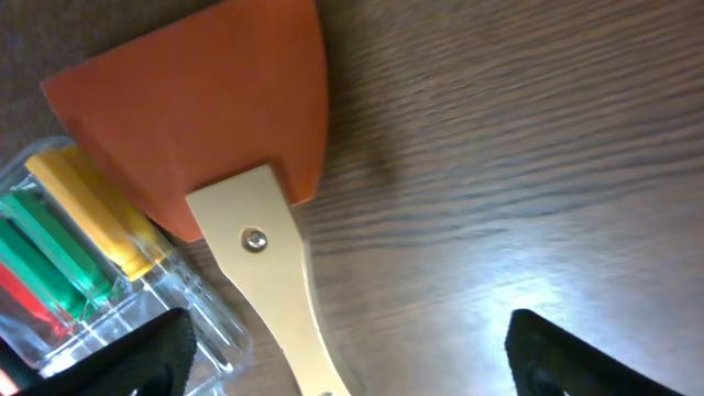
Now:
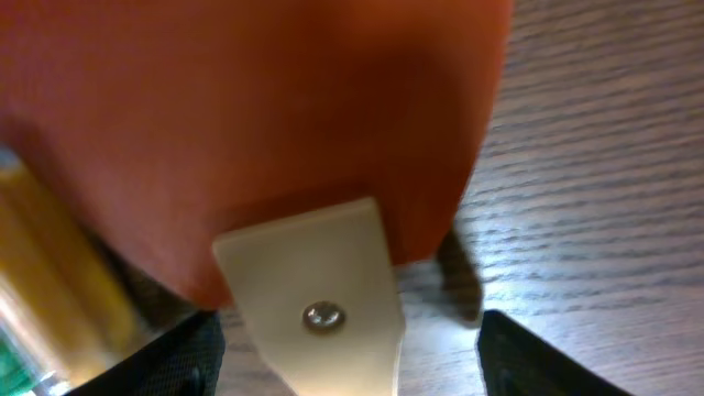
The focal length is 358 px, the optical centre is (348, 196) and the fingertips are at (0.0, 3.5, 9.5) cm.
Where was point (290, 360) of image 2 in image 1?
[236, 265]
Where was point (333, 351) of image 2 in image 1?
[264, 262]
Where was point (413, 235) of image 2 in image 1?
[302, 187]
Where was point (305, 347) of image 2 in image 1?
[247, 260]
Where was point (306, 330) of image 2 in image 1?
[246, 249]
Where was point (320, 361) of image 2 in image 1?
[254, 266]
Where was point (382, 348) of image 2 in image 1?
[289, 256]
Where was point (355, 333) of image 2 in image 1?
[275, 250]
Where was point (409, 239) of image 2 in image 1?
[301, 189]
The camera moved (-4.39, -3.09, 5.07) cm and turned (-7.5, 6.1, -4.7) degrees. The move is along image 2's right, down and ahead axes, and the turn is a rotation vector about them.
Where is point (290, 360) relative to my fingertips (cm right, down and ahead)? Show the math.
Same point in image 1: (236, 265)
Lens distortion: small
Corrected for the turn = (236, 265) rotated by (7.5, -6.1, 4.7) degrees = (191, 208)
Shift in y = 208 - 360 = -152 px
Pixels from centre = 208 - 196 = 12 px
Depth = (focal length * move down - pixels from centre * move ahead) / shift = (358 * (-3.09) - 12 * 5.07) / (-152) = (-1106.22 - 60.84) / (-152) = -1167.06 / (-152) = 7.7 cm
Right of the camera = (x - centre x) * depth / focal length = (290 - 348) * 7.7 / 358 = -1.2 cm
Down from the camera = (y - centre y) * depth / focal length = (360 - 196) * 7.7 / 358 = 3.5 cm
Offset = (right, down, depth) - fingertips = (-1.2, 3.5, 7.7) - (0.0, 3.5, 9.5) = (-1.2, 0.0, -1.8) cm
If I closed now, would that point be between the fingertips? yes
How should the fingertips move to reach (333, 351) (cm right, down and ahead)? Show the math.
Same point in image 1: (264, 262)
Lens distortion: small
Corrected for the turn = (264, 262) rotated by (7.5, -6.1, 4.7) degrees = (221, 207)
Shift in y = 207 - 351 = -144 px
Pixels from centre = 207 - 196 = 11 px
Depth = (focal length * move down - pixels from centre * move ahead) / shift = (358 * (-3.09) - 11 * 5.07) / (-144) = (-1106.22 - 55.77) / (-144) = -1161.99 / (-144) = 8.1 cm
Right of the camera = (x - centre x) * depth / focal length = (333 - 348) * 8.1 / 358 = -0.3 cm
Down from the camera = (y - centre y) * depth / focal length = (351 - 196) * 8.1 / 358 = 3.5 cm
Offset = (right, down, depth) - fingertips = (-0.3, 3.5, 8.1) - (0.0, 3.5, 9.5) = (-0.3, 0.0, -1.4) cm
If I closed now, would that point be between the fingertips? yes
